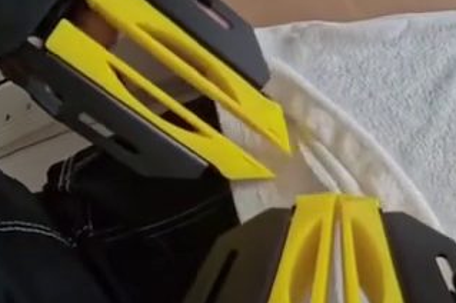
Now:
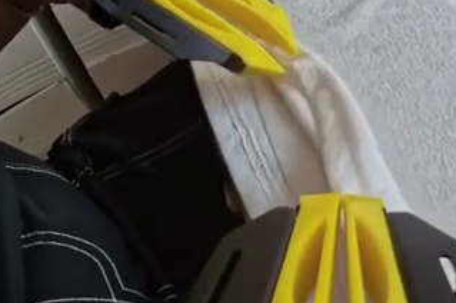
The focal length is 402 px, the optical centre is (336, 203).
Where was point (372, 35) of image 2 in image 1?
[454, 119]
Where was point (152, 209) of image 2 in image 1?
[161, 296]
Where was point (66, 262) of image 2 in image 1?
out of view
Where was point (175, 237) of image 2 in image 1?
out of view
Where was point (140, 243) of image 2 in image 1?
out of view
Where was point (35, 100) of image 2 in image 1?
hidden
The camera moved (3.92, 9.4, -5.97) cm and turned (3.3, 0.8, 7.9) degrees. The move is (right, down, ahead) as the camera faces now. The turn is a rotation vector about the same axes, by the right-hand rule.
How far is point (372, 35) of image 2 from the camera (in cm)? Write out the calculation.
Match in image 1: (454, 119)
Lens distortion: too large to triangulate
Depth by eye: about 33.3 cm
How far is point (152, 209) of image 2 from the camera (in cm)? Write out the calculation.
Match in image 1: (161, 296)
Lens distortion: too large to triangulate
Depth by eye: about 32.1 cm
